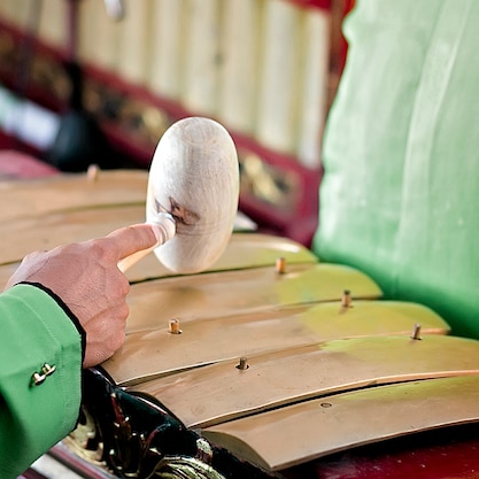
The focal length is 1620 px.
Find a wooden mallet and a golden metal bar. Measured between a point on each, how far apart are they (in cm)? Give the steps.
Wooden mallet: pixel (192, 195), depth: about 137.5 cm
Golden metal bar: pixel (261, 335), depth: about 136.3 cm
Difference in the image plane: about 13.1 cm
Depth difference = 137.5 - 136.3 = 1.2 cm
Total distance = sqrt(difference in the image plane^2 + depth difference^2) = sqrt(13.1^2 + 1.2^2) = 13.2 cm
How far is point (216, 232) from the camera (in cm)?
140.4
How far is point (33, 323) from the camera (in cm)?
124.6
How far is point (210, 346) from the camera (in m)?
1.33
